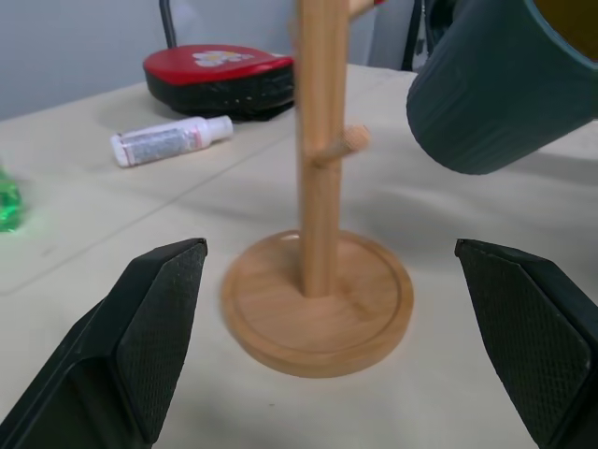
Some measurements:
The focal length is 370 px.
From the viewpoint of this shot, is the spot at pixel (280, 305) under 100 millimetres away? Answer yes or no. no
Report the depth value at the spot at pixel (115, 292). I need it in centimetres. About 6.8 centimetres.
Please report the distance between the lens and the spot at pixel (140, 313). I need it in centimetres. Around 6.4 centimetres.
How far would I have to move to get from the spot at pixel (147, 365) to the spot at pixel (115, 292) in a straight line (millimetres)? Around 14 millimetres.
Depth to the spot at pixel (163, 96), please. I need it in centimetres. Approximately 50.7 centimetres.
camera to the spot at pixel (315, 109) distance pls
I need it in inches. The depth is 6.7 inches.
